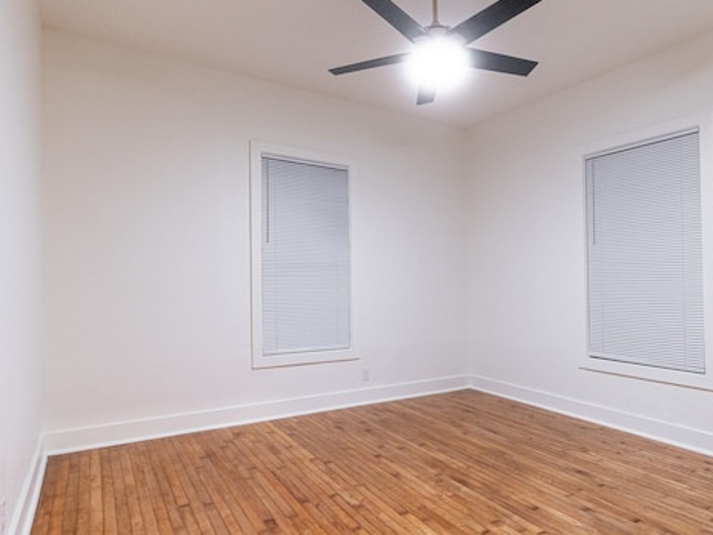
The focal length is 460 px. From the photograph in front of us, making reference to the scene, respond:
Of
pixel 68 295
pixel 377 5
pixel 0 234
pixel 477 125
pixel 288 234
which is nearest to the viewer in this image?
pixel 0 234

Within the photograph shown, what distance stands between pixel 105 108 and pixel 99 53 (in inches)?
15.7

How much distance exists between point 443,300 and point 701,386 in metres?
2.36

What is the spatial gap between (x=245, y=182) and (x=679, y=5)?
325 centimetres

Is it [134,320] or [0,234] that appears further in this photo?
[134,320]

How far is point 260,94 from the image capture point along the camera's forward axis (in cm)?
398

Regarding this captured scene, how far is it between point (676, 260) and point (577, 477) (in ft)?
5.78

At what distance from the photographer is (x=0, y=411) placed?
5.53ft

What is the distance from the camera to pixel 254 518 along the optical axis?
7.35ft

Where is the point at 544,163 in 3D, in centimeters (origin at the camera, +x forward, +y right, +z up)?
(426, 175, 96)

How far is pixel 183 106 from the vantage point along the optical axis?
366 centimetres

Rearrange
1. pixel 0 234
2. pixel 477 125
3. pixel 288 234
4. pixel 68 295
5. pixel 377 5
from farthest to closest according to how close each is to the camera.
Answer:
pixel 477 125, pixel 288 234, pixel 68 295, pixel 377 5, pixel 0 234

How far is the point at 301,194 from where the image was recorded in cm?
414

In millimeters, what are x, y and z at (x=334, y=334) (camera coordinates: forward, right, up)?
(4251, -203, -621)

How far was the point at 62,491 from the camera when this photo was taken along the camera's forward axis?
2.56 m

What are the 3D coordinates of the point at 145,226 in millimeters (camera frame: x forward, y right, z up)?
(3480, -1581, 303)

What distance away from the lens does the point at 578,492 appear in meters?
2.48

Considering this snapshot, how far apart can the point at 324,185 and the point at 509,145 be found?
1.92m

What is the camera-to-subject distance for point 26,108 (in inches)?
98.4

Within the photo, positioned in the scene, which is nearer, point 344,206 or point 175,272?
point 175,272

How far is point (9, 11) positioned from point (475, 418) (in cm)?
391

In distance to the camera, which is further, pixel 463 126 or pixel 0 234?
pixel 463 126

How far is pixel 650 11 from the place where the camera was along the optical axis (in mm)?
2927
